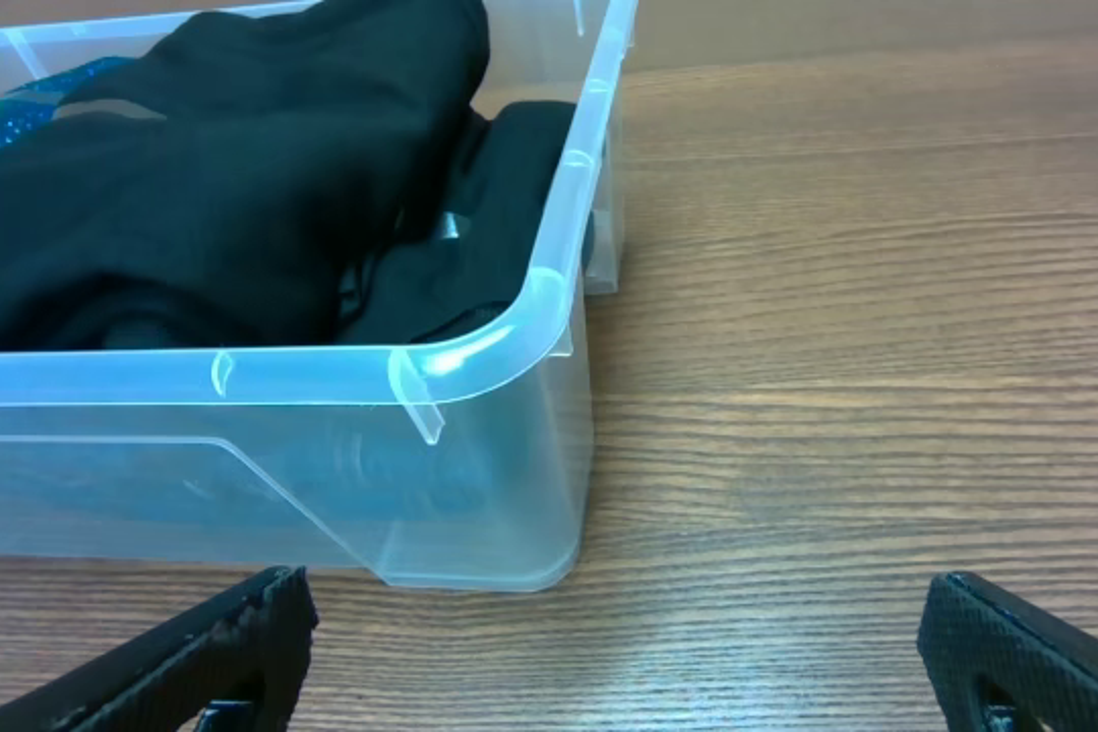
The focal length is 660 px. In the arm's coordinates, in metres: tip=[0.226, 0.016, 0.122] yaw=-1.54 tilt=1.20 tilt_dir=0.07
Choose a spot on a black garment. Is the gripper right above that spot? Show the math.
Black garment: pixel (177, 226)
Where the gripper would land: below the image
Error right in the image ≈ -0.127 m
Error up in the image ≈ 0.116 m
Image right, in the arm's axes = (cos(yaw), sin(yaw)) = (cos(-1.54), sin(-1.54)) = (0.031, -1.000)
Image up, in the arm's axes = (-sin(yaw), cos(yaw)) = (1.000, 0.031)
Move = error right × image right + error up × image up = -0.127 × (0.031, -1.000) + 0.116 × (1.000, 0.031) = (0.112, 0.131) m
Target = tip + move = (0.226, 0.016) + (0.112, 0.131) = (0.338, 0.147) m
Distance to move = √(0.112² + 0.131²) = 0.172 m
Lined up (within 0.02 m)? 0.172 ≥ 0.02, so no
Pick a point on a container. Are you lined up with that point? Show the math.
Container: pixel (389, 458)
Where the gripper would land: below the image
Error right in the image ≈ -0.066 m
Error up in the image ≈ 0.063 m
Image right, in the arm's axes = (cos(yaw), sin(yaw)) = (cos(-1.54), sin(-1.54)) = (0.031, -1.000)
Image up, in the arm's axes = (-sin(yaw), cos(yaw)) = (1.000, 0.031)
Move = error right × image right + error up × image up = -0.066 × (0.031, -1.000) + 0.063 × (1.000, 0.031) = (0.061, 0.068) m
Target = tip + move = (0.226, 0.016) + (0.061, 0.068) = (0.287, 0.084) m
Distance to move = √(0.061² + 0.068²) = 0.091 m
Lined up (within 0.02 m)? 0.091 ≥ 0.02, so no
